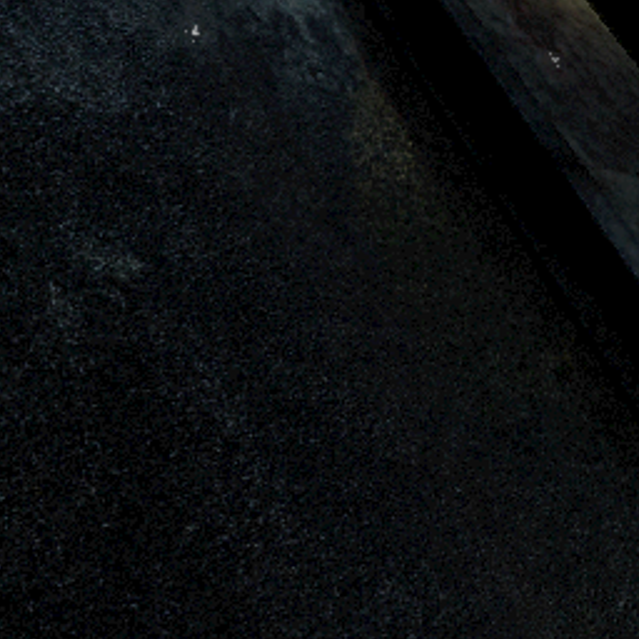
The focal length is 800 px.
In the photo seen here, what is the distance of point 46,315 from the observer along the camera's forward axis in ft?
8.29

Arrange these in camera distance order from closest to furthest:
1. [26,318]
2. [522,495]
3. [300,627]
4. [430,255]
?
[300,627]
[26,318]
[522,495]
[430,255]

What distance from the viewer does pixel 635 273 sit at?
435 centimetres

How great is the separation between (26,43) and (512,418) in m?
2.47

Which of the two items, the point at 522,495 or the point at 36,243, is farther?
the point at 522,495

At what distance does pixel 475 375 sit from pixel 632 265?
1509mm

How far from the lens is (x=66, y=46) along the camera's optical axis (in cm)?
338

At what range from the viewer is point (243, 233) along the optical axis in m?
3.24

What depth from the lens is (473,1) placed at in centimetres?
566

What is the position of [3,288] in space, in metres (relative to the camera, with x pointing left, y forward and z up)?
(0.93, 2.51, 0.09)

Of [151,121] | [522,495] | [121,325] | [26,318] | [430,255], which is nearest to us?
[26,318]

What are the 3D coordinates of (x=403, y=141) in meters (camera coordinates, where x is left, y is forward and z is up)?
(-0.48, 4.43, 0.98)

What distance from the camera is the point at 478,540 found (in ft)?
9.42

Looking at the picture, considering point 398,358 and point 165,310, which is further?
point 398,358

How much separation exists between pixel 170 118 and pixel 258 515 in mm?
1792

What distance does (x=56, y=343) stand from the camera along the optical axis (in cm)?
248

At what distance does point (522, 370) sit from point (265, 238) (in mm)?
1366

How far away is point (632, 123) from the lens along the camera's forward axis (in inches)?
238

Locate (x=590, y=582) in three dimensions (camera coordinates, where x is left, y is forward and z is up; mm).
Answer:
(-1085, 3044, -1052)

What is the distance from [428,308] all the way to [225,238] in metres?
0.99

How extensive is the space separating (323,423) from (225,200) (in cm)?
104

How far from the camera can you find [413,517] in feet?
9.11
